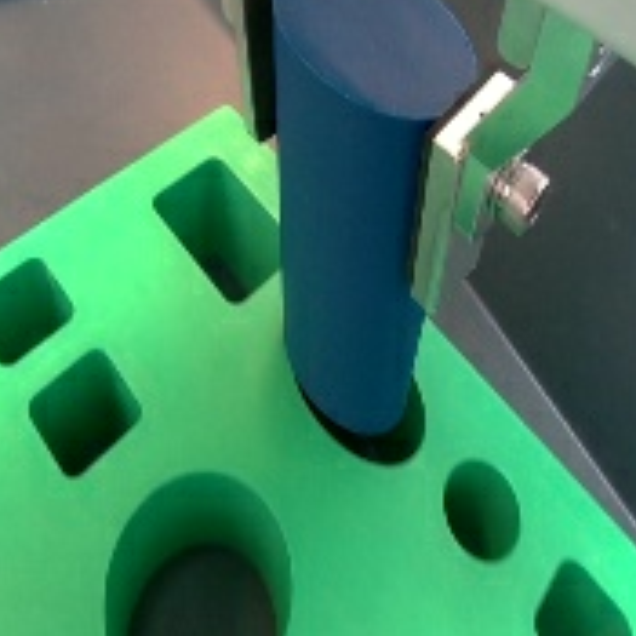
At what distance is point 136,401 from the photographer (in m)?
0.188

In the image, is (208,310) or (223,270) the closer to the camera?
(208,310)

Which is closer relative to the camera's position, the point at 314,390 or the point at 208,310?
the point at 314,390

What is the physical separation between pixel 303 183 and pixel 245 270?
0.131 metres

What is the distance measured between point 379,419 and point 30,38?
0.280 m

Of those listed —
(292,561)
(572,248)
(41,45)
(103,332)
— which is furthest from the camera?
(41,45)

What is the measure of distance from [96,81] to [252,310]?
182mm

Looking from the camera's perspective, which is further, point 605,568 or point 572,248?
point 572,248

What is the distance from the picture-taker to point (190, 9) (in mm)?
364

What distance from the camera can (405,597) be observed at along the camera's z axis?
171 millimetres

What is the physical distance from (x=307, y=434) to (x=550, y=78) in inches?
4.68

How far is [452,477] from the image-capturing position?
0.656ft

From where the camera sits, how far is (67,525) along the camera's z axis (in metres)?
0.165

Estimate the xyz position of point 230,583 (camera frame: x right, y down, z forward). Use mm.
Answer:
(-32, 74, 212)

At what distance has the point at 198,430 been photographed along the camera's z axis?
18.4 cm

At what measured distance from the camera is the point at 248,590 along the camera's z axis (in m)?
0.212

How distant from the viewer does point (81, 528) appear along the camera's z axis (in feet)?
0.544

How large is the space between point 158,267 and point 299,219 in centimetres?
8.3

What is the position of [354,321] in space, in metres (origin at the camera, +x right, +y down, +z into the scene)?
(0.010, 0.001, 0.158)

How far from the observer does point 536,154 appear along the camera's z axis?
257 mm

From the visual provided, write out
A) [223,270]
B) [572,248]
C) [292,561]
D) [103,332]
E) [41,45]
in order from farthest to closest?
[41,45]
[223,270]
[572,248]
[103,332]
[292,561]

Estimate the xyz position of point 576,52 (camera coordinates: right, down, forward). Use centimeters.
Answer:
(4.2, -3.3, 9.0)
